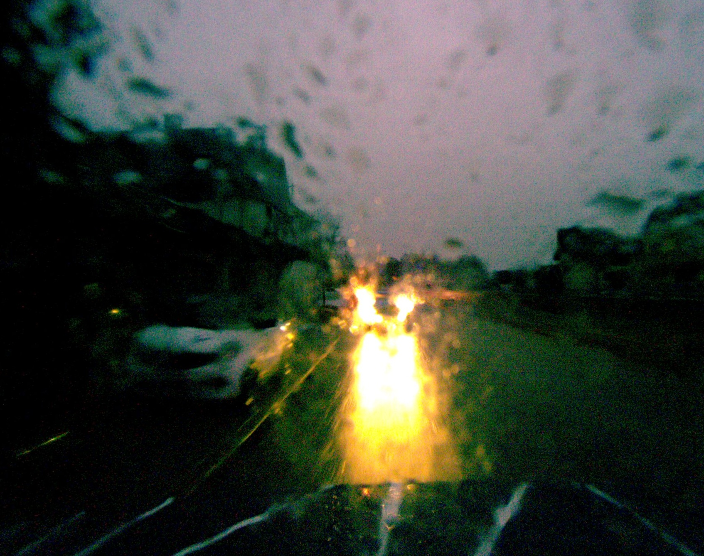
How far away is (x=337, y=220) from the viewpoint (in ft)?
61.1

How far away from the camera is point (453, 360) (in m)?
8.79

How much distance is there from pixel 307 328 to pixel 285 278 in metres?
7.34

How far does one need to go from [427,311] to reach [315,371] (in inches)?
730

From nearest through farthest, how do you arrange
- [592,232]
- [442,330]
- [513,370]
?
1. [513,370]
2. [442,330]
3. [592,232]

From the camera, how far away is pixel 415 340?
12279 millimetres

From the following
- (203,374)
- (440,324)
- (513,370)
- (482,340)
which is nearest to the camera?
(203,374)

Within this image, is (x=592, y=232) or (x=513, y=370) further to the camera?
(x=592, y=232)

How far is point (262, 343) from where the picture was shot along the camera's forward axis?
5.78 metres

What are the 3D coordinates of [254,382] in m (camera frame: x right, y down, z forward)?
(-1.34, 1.48, 5.44)

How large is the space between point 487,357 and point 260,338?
5774 millimetres

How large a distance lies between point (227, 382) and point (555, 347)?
347 inches

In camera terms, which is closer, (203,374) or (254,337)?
(203,374)

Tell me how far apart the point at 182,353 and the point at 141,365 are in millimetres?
480

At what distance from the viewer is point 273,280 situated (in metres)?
19.7

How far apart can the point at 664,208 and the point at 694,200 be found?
2.70 m

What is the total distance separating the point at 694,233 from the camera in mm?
28919

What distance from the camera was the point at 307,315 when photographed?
2370 cm

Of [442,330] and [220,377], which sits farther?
[442,330]

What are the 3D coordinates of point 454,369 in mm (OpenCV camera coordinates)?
(2187, 1951, 7776)

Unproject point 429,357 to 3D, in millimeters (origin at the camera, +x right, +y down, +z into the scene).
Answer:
(1955, 2024, 9312)

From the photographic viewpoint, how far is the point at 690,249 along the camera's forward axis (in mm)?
30045

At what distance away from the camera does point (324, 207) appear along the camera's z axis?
60.3ft
